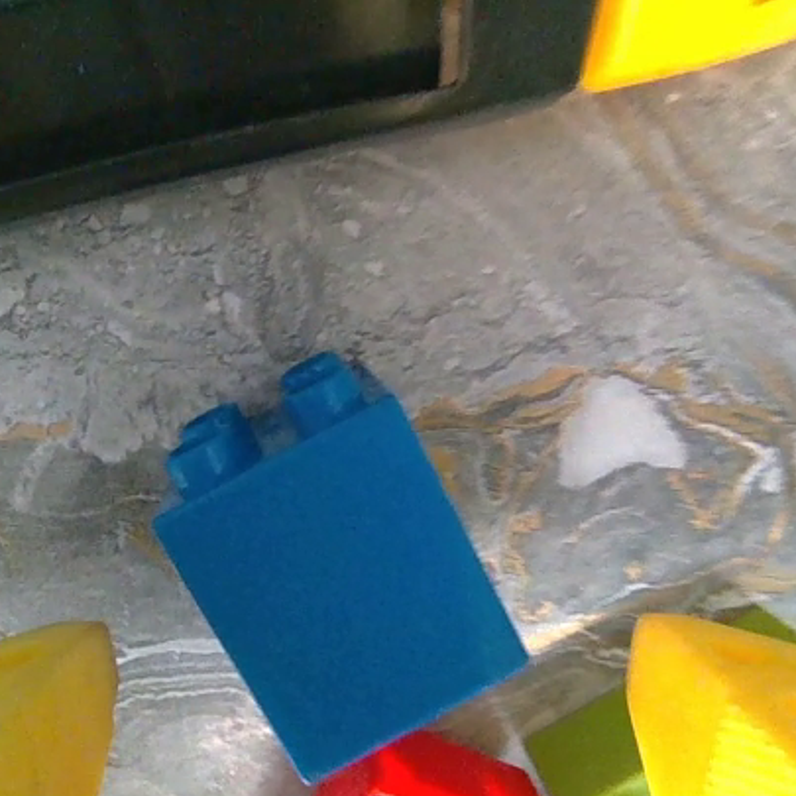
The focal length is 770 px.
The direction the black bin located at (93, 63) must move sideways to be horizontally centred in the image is right.
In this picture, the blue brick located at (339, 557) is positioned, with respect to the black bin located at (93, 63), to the right.
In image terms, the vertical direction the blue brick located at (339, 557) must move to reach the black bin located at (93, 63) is up.
